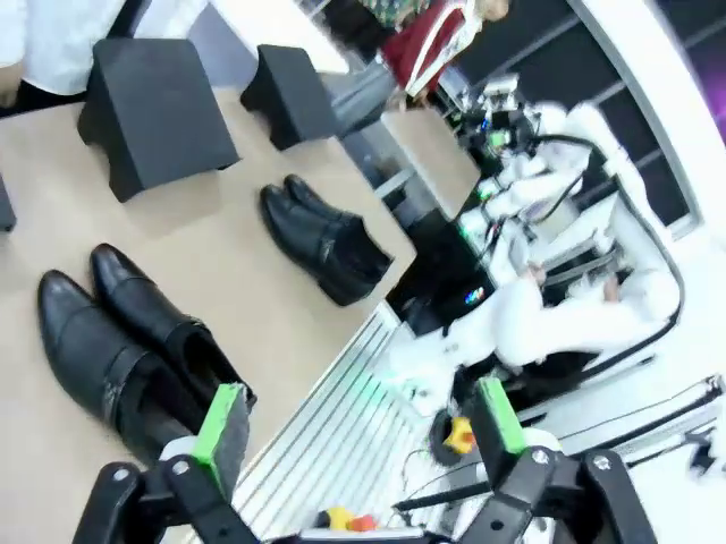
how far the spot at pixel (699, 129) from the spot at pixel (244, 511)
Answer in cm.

My estimate is 524.1cm.

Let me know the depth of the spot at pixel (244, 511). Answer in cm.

The camera is 57.3cm from the spot at pixel (244, 511).

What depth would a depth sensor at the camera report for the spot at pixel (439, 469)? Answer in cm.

99.8cm, roughly.

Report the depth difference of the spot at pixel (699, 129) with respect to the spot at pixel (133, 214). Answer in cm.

by 277.4cm

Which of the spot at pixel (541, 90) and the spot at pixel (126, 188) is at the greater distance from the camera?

The spot at pixel (541, 90).

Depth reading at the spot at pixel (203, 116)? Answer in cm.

The depth is 59.3cm.

